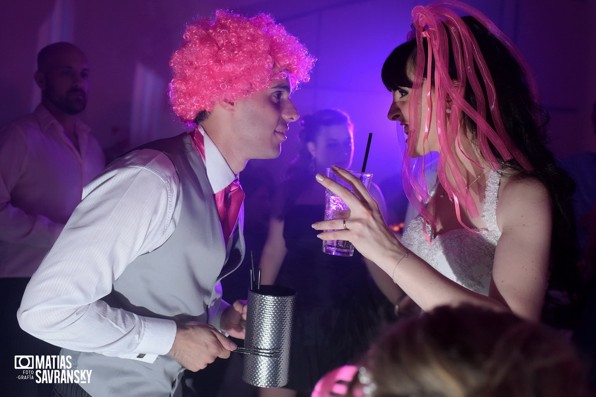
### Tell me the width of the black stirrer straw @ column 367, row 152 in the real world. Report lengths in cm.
0.5

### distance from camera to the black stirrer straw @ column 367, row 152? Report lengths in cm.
103.7

